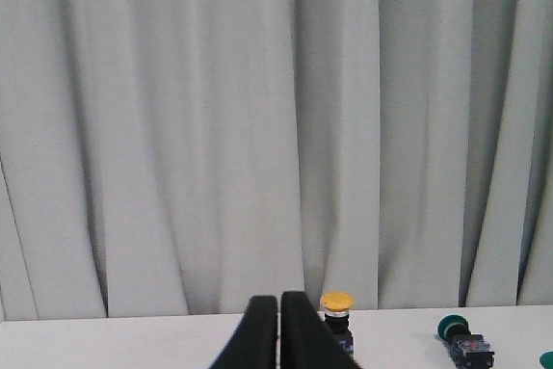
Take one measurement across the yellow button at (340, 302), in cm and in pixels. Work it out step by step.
True size ≈ 3.8 cm
Opposite edges: (321, 302), (354, 302)
Size in the image = 354 − 321 = 33 px
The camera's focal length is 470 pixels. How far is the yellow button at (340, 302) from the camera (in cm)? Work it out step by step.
Distance = focal length × true size ÷ size in the image = 470 × 3.8 ÷ 33 = 54.1 cm
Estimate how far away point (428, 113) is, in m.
0.606
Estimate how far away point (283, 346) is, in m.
0.102
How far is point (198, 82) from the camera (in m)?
0.599
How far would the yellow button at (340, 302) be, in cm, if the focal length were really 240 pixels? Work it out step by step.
Distance = focal length × true size ÷ size in the image = 240 × 3.8 ÷ 33 = 27.6 cm
